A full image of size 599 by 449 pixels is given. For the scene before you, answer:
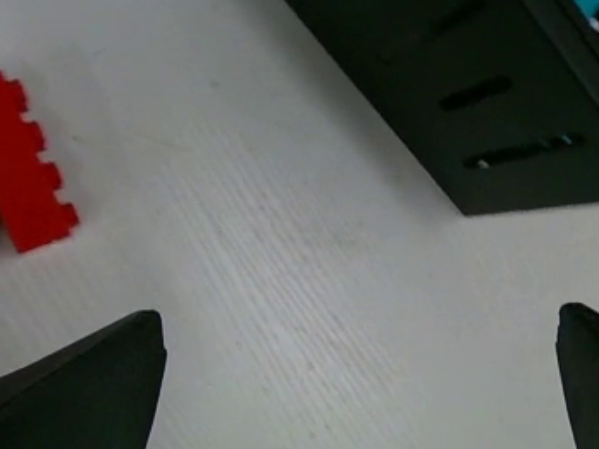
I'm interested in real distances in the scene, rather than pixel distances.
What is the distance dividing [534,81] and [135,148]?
16.5cm

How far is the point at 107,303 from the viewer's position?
29.0 cm

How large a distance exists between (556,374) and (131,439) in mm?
294

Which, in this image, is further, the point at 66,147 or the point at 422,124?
the point at 422,124

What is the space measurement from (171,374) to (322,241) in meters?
0.090

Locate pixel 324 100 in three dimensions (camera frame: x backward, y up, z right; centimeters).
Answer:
(-32.8, 5.9, 1.3)

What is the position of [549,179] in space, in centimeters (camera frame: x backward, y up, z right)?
(-27.1, 1.9, 10.3)

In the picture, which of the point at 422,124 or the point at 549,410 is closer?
the point at 422,124

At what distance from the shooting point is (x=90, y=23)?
0.294 metres

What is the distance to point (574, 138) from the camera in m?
0.241

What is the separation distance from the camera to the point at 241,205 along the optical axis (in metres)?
0.311

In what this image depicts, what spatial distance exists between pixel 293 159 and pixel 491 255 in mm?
120

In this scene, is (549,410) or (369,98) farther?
(549,410)

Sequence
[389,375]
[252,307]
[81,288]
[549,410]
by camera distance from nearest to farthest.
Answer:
[81,288] < [252,307] < [389,375] < [549,410]

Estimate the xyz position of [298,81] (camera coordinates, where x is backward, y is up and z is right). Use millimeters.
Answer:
(-324, 67, 0)

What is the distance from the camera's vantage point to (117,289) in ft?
0.957

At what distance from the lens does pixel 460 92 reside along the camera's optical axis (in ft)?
0.893

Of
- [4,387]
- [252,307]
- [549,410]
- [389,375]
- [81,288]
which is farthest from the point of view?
[549,410]

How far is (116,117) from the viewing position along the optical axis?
29.5cm

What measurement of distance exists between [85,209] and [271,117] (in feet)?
0.296

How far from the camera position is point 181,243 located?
0.301m

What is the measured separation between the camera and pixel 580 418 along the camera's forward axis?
0.413ft
